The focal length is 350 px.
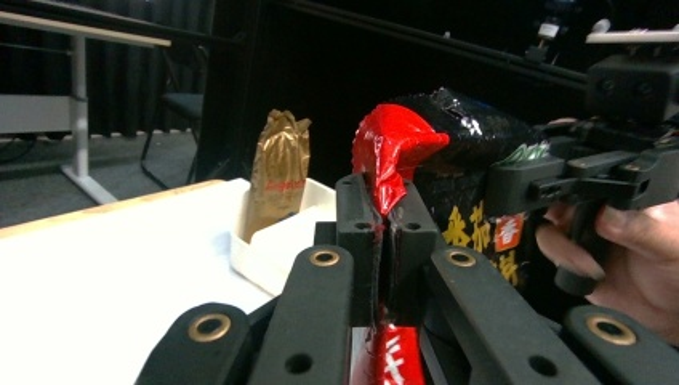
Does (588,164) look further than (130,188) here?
No

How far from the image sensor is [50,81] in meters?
1.622

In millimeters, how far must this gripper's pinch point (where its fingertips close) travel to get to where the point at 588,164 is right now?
123

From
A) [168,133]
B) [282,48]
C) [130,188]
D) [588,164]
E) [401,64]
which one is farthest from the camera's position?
[168,133]

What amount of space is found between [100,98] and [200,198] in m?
1.984

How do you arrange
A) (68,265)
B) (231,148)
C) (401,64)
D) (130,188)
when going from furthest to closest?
(130,188) > (231,148) > (401,64) > (68,265)

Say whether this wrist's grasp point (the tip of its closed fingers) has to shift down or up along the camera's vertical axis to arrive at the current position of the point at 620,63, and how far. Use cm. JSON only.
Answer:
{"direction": "up", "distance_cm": 8.3}

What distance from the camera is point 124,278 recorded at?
1.166ft

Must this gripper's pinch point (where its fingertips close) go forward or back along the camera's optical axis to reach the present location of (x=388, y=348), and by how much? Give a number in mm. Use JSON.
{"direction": "back", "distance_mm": 28}

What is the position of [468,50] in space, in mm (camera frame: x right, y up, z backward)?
(349, 386, -939)

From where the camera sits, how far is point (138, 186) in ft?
5.661

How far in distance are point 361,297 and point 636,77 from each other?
21.6 centimetres

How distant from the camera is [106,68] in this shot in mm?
1985

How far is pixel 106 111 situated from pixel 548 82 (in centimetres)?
229.0

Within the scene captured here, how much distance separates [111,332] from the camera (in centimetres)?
29.7

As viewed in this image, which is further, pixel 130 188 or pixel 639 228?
pixel 130 188

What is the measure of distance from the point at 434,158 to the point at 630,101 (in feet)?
0.546

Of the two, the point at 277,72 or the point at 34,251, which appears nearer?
the point at 34,251

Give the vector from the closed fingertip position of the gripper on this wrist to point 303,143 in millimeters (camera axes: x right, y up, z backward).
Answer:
(-54, 68, -311)

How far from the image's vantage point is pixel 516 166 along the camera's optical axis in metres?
0.156

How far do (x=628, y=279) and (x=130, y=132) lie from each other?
2566mm

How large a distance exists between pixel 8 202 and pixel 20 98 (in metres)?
0.414

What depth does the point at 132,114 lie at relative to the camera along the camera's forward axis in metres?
2.198

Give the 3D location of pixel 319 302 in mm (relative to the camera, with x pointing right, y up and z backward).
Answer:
(-3, -18, -59)

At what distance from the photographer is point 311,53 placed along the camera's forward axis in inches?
50.90

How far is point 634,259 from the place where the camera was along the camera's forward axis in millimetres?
203

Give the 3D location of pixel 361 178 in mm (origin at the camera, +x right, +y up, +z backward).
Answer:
(6, 4, -103)
